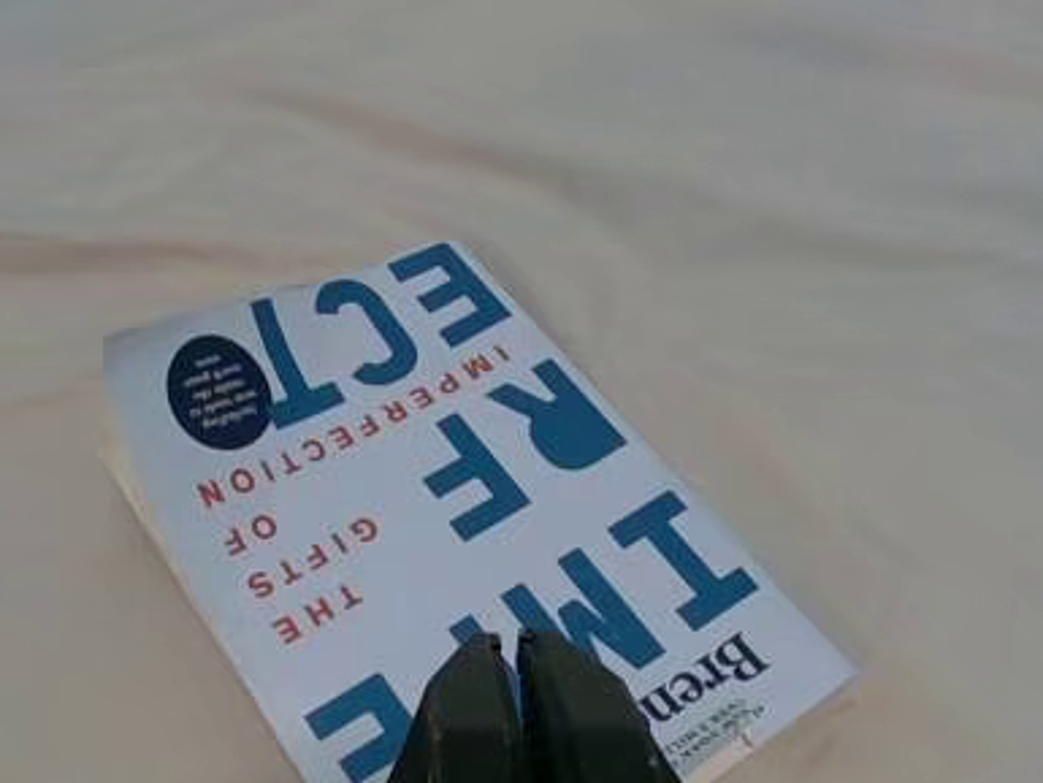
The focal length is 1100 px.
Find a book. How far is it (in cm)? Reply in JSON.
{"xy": [372, 470], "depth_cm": 32.8}
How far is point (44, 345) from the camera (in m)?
0.40
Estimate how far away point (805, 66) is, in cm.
40.9
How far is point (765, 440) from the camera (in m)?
0.34
